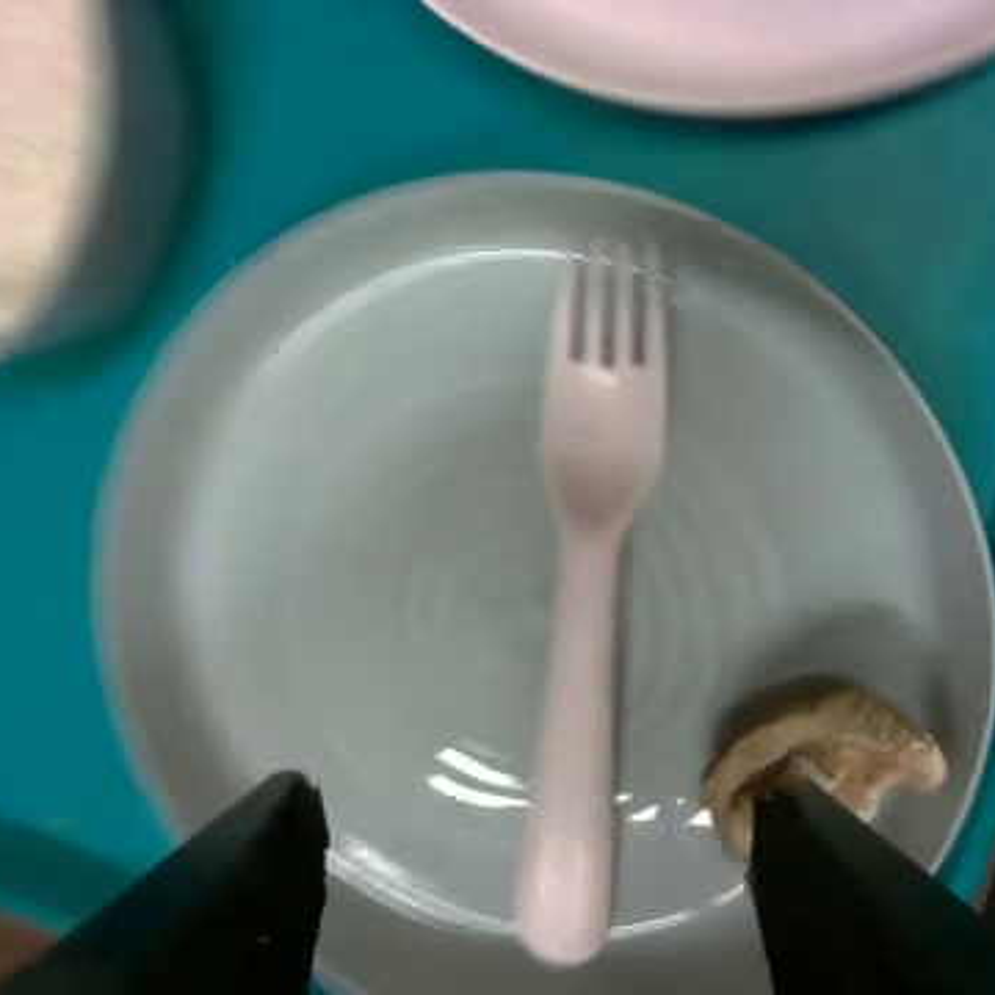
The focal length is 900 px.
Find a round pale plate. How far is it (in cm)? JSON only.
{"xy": [327, 562], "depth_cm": 20.9}
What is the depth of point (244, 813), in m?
0.080
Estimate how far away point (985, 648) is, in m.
0.170
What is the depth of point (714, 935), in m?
0.202
